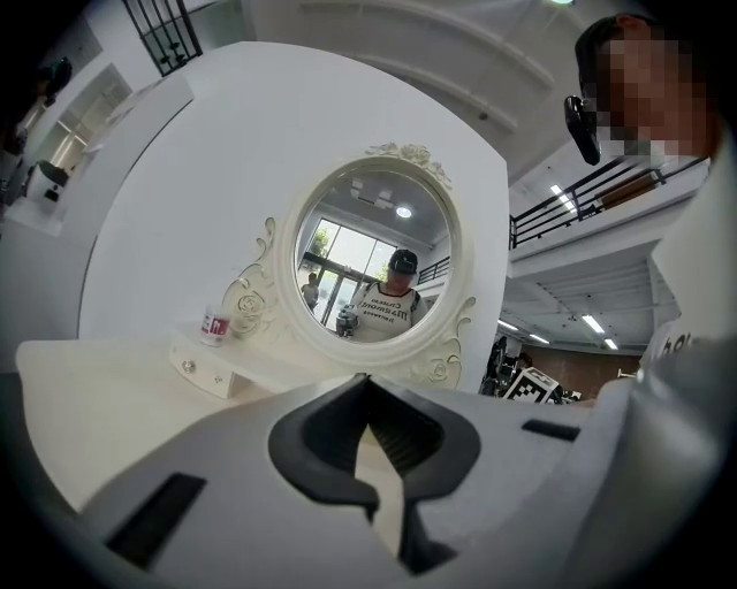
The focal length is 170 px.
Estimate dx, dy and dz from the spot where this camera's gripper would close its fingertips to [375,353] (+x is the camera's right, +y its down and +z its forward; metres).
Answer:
(0.010, 0.096, 0.291)

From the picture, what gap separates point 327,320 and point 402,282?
221 mm

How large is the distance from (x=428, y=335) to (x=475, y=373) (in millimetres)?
255

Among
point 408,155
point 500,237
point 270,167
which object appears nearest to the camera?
point 270,167

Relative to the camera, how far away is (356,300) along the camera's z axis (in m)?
0.447

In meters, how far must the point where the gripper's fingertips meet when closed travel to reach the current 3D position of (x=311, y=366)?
0.336

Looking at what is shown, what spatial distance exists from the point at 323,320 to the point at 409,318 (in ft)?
0.721

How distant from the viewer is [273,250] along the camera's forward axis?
0.397m

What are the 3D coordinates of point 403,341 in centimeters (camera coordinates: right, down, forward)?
(8.7, 12.3, 41.6)

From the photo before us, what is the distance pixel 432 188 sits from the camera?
51.8 cm

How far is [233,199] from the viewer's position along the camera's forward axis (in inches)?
15.80

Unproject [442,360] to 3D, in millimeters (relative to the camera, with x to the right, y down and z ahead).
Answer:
(200, 187, 427)

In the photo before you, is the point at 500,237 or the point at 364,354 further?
the point at 500,237

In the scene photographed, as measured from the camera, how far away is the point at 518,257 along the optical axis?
239.5 centimetres

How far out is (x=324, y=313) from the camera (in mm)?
424

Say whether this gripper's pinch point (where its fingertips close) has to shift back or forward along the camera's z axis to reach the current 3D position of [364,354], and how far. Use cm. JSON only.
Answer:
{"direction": "forward", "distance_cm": 28.7}

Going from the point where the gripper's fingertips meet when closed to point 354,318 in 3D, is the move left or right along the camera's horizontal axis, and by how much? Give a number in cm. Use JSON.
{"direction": "left", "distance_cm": 4.4}

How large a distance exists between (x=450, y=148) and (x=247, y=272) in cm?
84.0

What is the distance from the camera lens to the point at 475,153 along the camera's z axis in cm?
58.6

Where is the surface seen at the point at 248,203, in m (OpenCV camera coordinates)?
(-0.341, -0.252, 0.403)

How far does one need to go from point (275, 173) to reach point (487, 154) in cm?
94.5

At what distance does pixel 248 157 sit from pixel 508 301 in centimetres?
475.4

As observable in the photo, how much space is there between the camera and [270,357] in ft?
1.230

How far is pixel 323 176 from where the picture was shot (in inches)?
17.13

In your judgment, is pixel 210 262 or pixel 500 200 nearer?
pixel 210 262

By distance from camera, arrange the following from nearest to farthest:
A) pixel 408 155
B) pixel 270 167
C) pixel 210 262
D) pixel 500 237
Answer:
1. pixel 210 262
2. pixel 270 167
3. pixel 408 155
4. pixel 500 237
